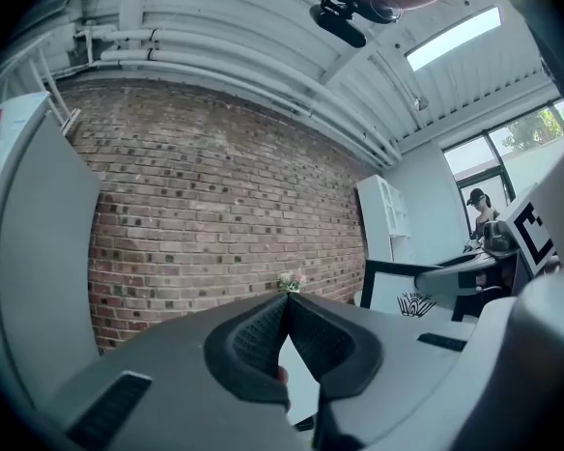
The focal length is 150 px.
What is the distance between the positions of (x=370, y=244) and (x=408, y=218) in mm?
1248

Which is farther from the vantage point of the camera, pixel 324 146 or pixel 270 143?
pixel 324 146

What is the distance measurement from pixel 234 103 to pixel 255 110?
21.2 centimetres

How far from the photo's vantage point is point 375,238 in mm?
1412

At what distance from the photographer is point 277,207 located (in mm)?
1069

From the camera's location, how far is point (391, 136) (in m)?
2.015

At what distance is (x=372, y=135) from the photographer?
1.701 m

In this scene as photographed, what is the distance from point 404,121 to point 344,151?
4.351ft

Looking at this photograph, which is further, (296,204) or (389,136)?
(389,136)

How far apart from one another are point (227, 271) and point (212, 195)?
0.468 m

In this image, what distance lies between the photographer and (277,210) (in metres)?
1.063

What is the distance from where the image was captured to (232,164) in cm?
95.5

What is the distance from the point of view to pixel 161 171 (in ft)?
2.329

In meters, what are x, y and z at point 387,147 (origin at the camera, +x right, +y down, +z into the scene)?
(1.608, -1.195, 1.753)

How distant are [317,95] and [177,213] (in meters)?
1.737

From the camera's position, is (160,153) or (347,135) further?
(347,135)

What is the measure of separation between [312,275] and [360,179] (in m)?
1.587

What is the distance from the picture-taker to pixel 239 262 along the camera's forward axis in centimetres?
84.7

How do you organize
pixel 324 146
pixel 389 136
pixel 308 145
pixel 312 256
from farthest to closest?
pixel 389 136 → pixel 324 146 → pixel 308 145 → pixel 312 256

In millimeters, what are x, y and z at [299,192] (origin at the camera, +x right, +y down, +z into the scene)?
(151, -280, 1211)

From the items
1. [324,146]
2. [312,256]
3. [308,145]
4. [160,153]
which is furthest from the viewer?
[324,146]

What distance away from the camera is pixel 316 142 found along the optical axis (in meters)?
1.522

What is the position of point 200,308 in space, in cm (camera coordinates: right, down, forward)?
(-44.5, 45.3, 68.3)
